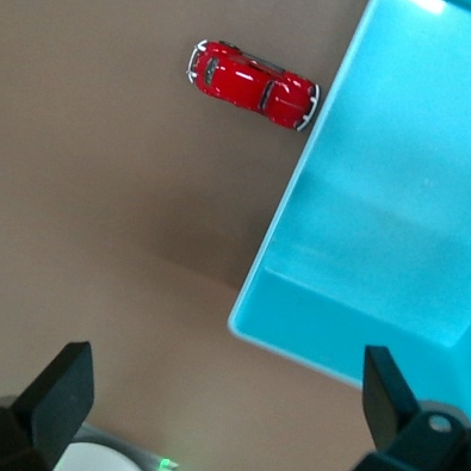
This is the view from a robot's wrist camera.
Question: Going by the image alone, is the blue box at pixel column 457, row 219 on the right or the left of the toy?
Answer: right

Question: To get to the toy, what vertical direction in the photo does the blue box at pixel column 457, row 219 need to move in?
Answer: up

Question: Say the robot moves its gripper 20 inches forward in the direction it's pointing. Would the fingertips end up past where they'd be level with the toy?
Answer: yes

